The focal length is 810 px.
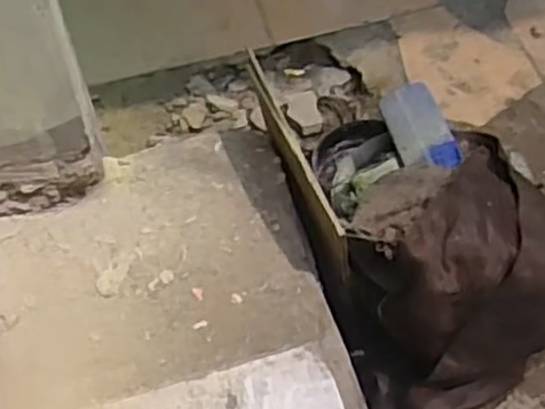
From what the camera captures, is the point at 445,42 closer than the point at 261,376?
No

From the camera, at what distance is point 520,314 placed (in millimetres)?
837

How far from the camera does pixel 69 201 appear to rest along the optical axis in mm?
858

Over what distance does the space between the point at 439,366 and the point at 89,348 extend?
386mm

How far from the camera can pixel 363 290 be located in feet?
2.973

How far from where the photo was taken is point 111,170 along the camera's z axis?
0.888 meters

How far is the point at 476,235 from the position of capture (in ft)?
2.624

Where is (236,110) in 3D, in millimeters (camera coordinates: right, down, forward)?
(-60, -156, 1361)

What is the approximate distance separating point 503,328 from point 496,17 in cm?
77.8

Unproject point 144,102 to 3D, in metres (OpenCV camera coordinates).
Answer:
(-0.215, -0.172, 1.387)

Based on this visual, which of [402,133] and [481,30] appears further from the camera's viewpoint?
[481,30]

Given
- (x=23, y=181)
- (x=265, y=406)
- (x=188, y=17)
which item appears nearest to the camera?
(x=265, y=406)

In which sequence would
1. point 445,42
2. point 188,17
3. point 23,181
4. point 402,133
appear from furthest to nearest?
point 188,17 → point 445,42 → point 402,133 → point 23,181

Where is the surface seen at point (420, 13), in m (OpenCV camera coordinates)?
(0.264, -0.340, 1.449)

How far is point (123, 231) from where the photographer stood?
0.841 m

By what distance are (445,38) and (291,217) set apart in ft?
2.262

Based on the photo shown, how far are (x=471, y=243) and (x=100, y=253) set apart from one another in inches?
14.68

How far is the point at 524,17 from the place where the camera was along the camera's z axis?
1442mm

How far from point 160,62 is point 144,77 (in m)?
0.082

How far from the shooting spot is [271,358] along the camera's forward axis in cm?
75.1

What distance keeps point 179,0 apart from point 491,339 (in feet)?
3.229

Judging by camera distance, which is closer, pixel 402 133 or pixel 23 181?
pixel 23 181

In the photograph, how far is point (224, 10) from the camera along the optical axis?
1.524 metres
